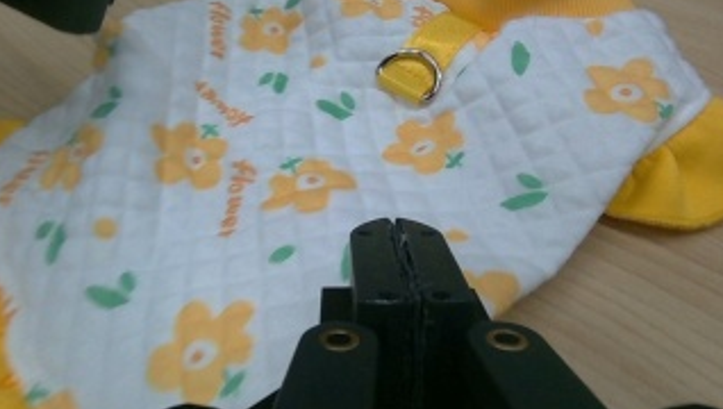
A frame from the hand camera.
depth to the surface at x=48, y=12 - 15.0 centimetres
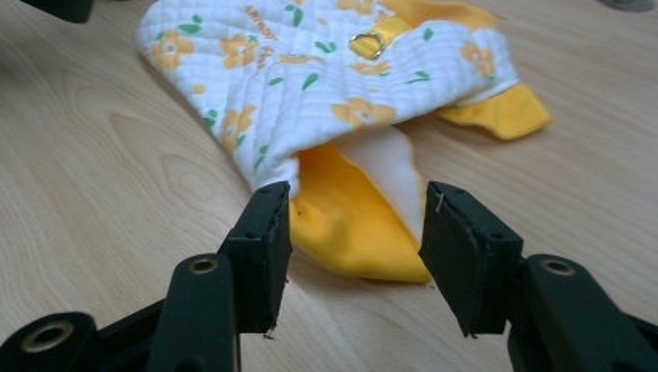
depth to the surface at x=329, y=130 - 14.7 centimetres
